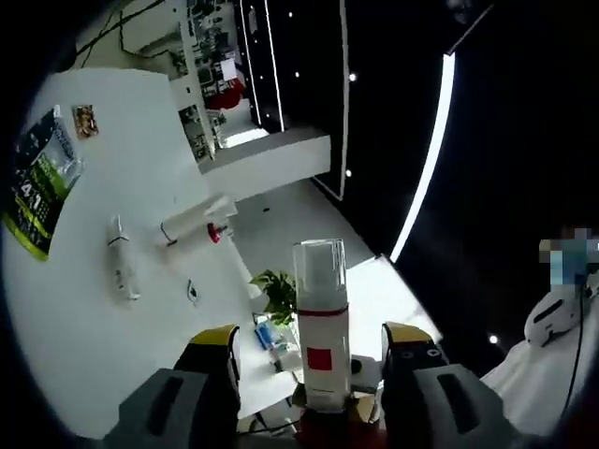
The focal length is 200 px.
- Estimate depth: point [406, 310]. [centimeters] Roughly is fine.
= 252
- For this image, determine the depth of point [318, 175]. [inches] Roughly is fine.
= 159
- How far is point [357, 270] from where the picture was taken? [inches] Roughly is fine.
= 116
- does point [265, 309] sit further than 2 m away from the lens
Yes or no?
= No.
